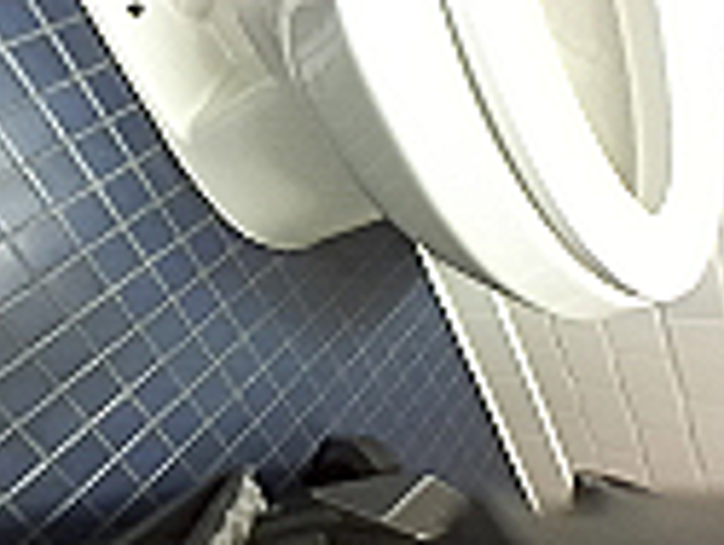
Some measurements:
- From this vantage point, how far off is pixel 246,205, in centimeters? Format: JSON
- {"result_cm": 63.3}
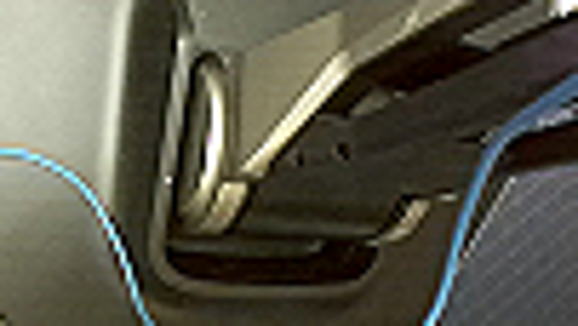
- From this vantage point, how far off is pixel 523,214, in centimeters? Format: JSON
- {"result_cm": 112.5}
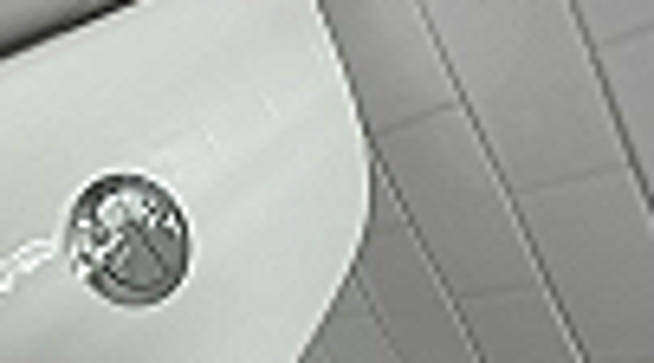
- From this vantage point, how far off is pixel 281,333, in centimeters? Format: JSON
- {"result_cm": 29.9}
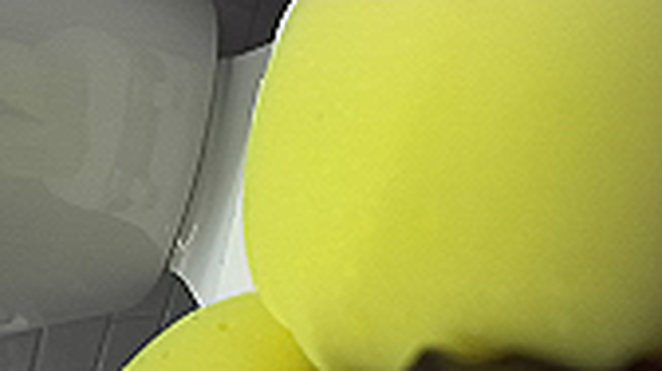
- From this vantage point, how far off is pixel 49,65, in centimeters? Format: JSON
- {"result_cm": 24.1}
